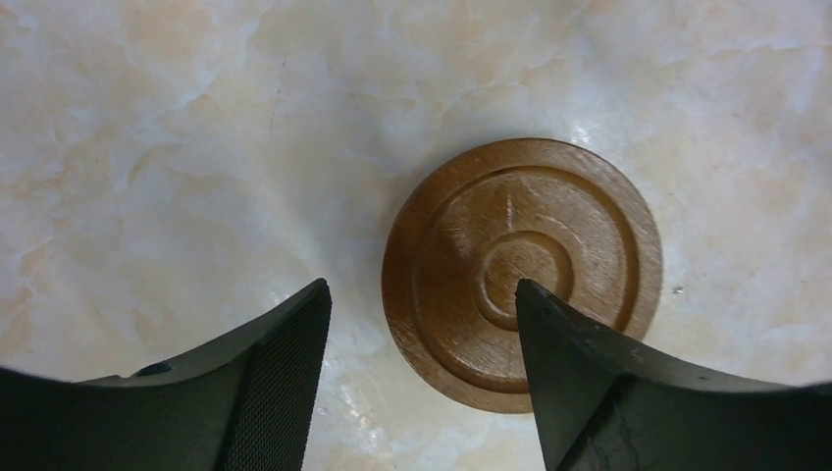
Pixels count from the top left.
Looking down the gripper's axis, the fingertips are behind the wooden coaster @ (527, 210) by 3.3 cm.
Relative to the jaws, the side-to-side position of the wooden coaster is 4.1 cm right.
